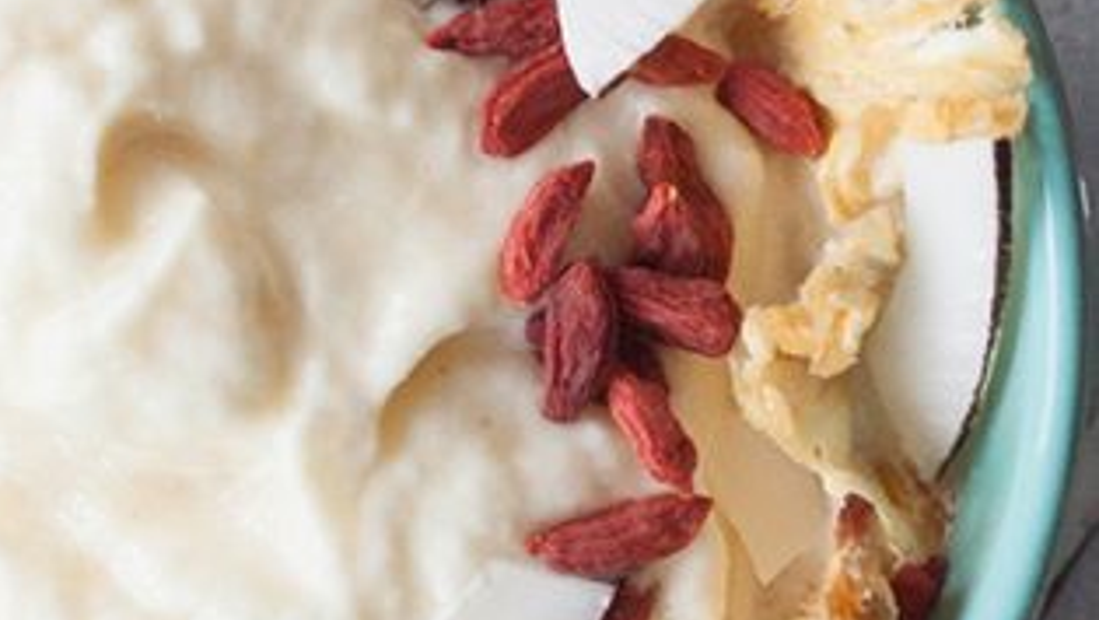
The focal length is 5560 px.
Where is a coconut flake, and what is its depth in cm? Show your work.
Position in the image: (939, 295)
Edge pixels: (925, 478), (957, 141)
Size in pixels = √((957 - 925)² + (478 - 141)²) = 339 px
Actual size ≈ 2.9 cm
Distance = focal length · actual size / size in pixels = 5560 · 2.9 / 339 = 47.6 cm
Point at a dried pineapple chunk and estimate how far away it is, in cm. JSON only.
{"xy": [880, 1], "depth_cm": 48.1}
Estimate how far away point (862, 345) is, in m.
0.489
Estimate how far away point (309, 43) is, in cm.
48.1
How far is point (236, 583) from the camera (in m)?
0.481
